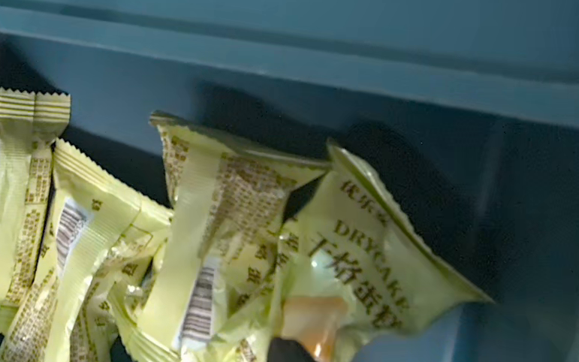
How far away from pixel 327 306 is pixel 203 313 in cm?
3.5

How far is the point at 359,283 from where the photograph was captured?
148 mm

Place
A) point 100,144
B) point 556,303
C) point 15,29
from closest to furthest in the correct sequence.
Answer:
1. point 15,29
2. point 556,303
3. point 100,144

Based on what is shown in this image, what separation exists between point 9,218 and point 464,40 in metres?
0.139

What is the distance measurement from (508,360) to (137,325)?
0.302 ft

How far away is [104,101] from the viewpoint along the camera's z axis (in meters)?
0.176

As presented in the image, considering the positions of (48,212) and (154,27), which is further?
(48,212)

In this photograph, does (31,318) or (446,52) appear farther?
(31,318)

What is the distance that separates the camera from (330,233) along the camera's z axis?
0.501ft

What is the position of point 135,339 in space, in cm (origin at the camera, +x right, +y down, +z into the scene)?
(-4.7, 4.6, 15.9)

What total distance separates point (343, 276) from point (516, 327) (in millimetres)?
36

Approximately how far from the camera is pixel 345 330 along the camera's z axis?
5.90 inches

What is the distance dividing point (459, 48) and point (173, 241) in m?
0.085

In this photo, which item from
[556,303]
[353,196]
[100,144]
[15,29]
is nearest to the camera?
[15,29]

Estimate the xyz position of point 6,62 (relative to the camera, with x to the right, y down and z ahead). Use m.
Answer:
(-0.110, -0.042, 0.176)

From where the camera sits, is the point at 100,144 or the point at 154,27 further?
the point at 100,144

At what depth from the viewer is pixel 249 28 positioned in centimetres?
10.9

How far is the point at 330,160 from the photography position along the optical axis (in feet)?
0.539

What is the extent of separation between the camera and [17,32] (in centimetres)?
10.7

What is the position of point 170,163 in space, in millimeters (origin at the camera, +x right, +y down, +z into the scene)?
(-36, -4, 153)

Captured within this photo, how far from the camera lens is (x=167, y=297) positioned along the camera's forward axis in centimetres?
15.2

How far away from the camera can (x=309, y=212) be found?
0.158 metres

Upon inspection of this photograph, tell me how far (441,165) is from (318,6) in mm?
77
